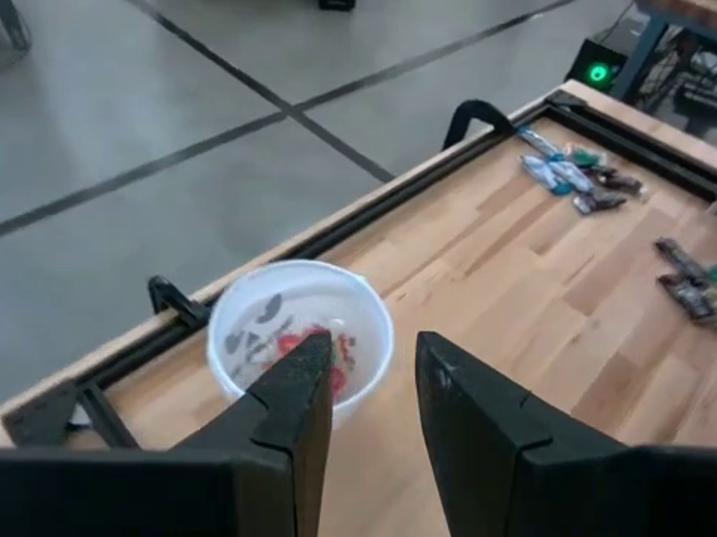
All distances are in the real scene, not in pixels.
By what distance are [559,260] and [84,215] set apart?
1709mm

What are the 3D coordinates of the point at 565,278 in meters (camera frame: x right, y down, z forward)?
(0.264, 0.012, 0.631)

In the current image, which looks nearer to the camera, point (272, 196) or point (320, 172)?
point (272, 196)

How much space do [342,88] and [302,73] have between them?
0.833 ft

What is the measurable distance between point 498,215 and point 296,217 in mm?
1295

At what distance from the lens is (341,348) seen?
458 mm

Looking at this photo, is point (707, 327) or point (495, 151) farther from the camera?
point (495, 151)

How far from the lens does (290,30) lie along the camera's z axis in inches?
119.56

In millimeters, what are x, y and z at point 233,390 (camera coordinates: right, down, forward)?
(-90, 88, 343)

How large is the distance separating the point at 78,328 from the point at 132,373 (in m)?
1.173

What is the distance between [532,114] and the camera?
875mm

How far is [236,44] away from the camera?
9.285ft

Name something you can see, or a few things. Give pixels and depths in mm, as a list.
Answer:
- white basket [260, 316]: 453 mm

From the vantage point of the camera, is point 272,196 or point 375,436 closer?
point 375,436

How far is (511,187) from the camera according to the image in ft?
2.446

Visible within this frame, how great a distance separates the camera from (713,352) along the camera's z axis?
0.581 meters

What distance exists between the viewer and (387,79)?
9.061 ft

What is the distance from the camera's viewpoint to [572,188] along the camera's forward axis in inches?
29.81
